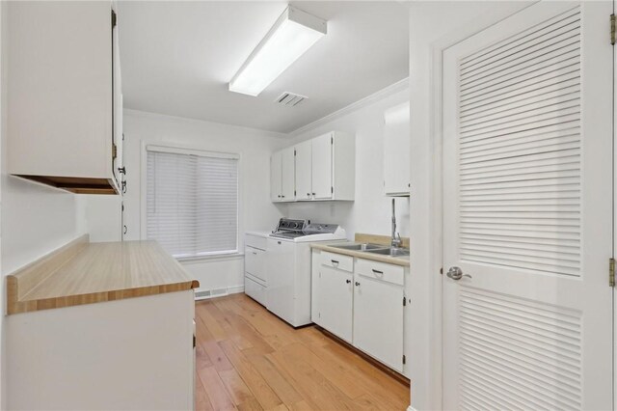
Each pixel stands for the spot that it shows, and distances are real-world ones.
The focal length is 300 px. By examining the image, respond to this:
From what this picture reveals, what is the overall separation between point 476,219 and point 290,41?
161 cm

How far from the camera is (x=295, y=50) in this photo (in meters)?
2.10

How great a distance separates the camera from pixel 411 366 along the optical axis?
1.75m

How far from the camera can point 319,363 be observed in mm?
2410

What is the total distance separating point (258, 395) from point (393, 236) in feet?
5.61

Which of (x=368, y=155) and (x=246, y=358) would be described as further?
(x=368, y=155)

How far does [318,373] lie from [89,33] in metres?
2.39

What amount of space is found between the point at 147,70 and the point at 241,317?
268cm

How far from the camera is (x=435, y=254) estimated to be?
162 cm

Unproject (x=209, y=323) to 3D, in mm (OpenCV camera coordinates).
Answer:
(-1071, 1279, 3213)

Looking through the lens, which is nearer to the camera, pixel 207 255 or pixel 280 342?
pixel 280 342

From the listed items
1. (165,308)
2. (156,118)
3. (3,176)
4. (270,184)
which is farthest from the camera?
(270,184)

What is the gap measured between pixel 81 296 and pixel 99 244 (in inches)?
82.3

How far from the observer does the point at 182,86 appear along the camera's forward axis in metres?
2.95

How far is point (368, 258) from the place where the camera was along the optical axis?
7.97 ft

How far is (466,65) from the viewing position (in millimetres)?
1511

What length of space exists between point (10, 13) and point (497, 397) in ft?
7.74

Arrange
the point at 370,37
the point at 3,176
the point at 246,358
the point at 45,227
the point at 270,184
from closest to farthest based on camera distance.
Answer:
the point at 3,176 → the point at 45,227 → the point at 370,37 → the point at 246,358 → the point at 270,184

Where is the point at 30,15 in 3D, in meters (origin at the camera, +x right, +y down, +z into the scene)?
(-0.87, -0.60, 0.93)

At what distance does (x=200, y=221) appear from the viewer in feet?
13.7

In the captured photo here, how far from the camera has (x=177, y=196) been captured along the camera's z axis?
13.2 ft

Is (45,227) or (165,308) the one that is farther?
(45,227)

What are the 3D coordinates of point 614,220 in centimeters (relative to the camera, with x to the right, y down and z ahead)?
(108, 5, 105)
